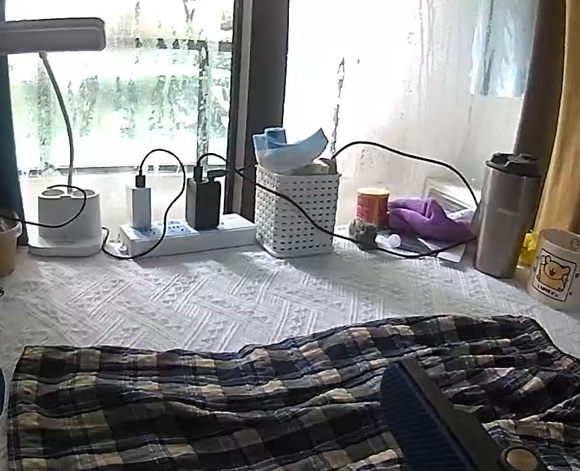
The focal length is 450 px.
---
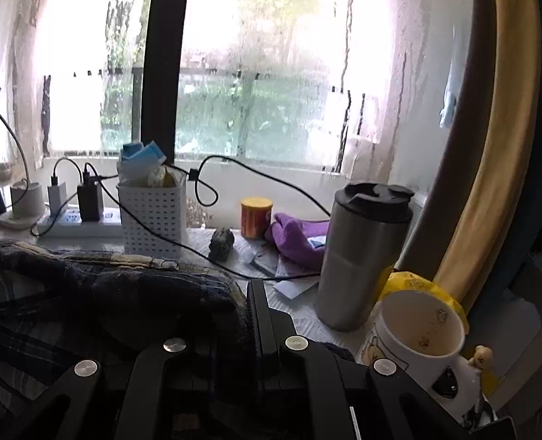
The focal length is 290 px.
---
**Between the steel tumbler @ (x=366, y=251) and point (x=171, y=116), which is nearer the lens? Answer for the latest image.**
The steel tumbler @ (x=366, y=251)

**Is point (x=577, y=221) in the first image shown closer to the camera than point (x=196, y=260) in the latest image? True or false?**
False

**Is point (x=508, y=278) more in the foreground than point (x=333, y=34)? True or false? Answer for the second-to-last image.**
True

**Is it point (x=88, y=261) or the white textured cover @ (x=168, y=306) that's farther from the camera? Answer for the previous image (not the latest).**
Point (x=88, y=261)

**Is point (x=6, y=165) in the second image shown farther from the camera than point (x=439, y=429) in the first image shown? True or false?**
True

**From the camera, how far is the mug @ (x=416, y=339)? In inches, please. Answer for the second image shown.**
Approximately 10.4 inches

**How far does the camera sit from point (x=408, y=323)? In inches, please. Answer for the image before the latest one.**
Approximately 16.8 inches

